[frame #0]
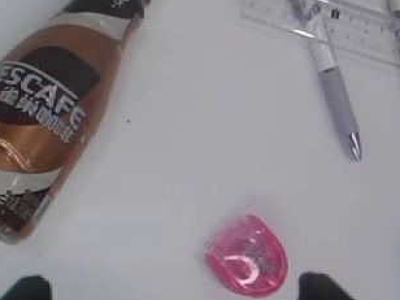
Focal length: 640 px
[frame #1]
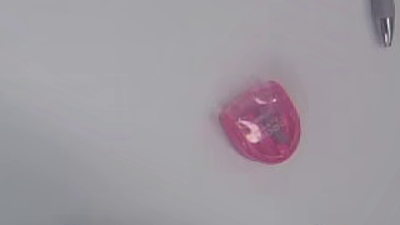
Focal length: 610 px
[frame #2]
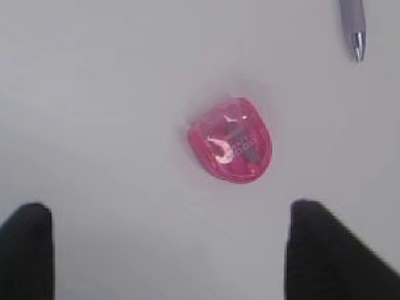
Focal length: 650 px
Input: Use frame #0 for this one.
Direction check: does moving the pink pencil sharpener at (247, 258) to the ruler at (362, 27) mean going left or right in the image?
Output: right
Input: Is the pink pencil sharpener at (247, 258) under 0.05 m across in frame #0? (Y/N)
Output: Y
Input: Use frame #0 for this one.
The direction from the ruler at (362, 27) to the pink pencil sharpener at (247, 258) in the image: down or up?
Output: down
